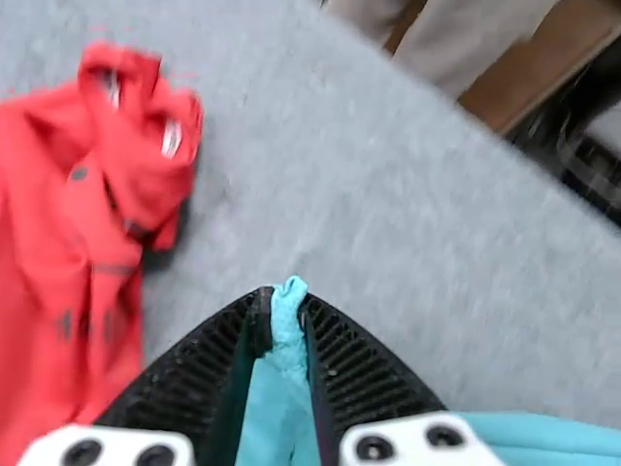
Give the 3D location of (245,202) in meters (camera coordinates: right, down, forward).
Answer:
(-0.035, -0.017, 0.292)

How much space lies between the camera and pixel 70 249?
0.694 ft

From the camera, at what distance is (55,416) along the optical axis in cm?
20.2

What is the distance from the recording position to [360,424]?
0.264 ft

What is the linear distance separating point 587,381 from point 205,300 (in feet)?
0.835

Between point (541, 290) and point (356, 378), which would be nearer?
point (356, 378)

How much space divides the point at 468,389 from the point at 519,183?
0.173 m

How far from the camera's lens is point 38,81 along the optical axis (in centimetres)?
29.9

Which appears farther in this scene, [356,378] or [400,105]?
[400,105]

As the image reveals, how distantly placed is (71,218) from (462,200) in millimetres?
262

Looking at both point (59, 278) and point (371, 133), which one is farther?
point (371, 133)

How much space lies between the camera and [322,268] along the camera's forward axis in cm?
28.2

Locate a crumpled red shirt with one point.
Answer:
(87, 194)

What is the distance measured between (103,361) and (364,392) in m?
0.166

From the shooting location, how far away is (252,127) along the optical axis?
0.319 m

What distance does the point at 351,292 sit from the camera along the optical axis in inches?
10.98

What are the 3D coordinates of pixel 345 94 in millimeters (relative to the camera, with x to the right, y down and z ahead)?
(38, -106, 353)

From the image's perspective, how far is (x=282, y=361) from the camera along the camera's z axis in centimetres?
12.3
